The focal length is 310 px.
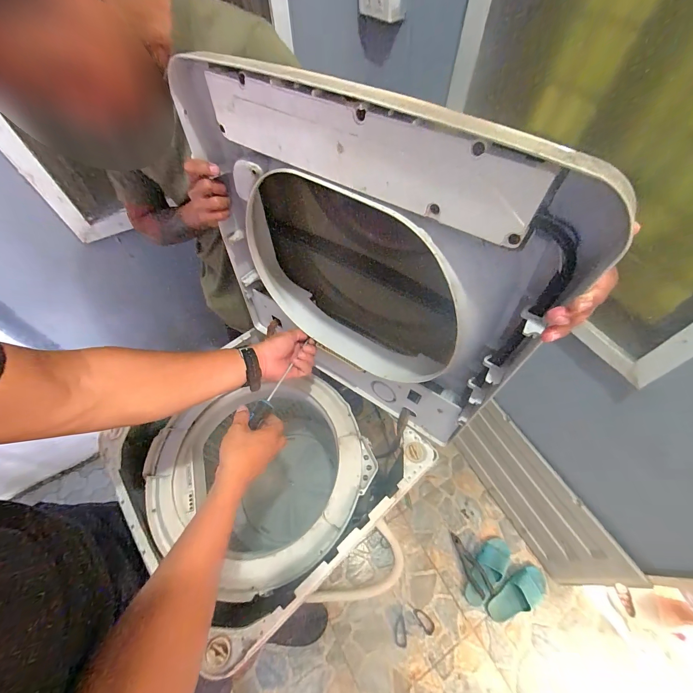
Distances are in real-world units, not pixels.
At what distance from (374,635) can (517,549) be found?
1.947 ft

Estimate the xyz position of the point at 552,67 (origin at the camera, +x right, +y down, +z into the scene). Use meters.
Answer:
(0.420, -0.569, 0.631)

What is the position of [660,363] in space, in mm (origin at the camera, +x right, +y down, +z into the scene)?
(558, 30, 550)

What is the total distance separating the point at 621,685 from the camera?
1.006m

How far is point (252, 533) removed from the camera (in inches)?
35.98

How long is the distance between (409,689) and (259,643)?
2.877ft

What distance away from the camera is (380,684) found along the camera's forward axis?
0.961 m

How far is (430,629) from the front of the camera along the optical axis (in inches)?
40.88

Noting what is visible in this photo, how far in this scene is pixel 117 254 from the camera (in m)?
0.867

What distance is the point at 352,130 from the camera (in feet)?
0.917

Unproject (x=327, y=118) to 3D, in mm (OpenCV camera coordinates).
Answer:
(-17, -207, 282)

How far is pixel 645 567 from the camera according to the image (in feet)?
2.520

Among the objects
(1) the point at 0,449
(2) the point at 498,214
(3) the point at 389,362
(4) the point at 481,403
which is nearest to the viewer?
(2) the point at 498,214

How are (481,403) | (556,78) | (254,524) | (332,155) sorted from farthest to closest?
(254,524) > (556,78) > (481,403) > (332,155)

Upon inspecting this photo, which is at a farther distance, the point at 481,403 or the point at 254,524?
the point at 254,524

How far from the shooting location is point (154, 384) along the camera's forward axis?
405mm

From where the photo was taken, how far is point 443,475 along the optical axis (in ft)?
4.270

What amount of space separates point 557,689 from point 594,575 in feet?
1.330

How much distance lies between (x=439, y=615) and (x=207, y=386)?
1.178m

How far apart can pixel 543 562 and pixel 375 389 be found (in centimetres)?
105.2

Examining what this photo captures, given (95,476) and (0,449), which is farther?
(95,476)

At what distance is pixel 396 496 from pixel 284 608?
24.3 cm

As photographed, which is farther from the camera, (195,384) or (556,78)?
(556,78)
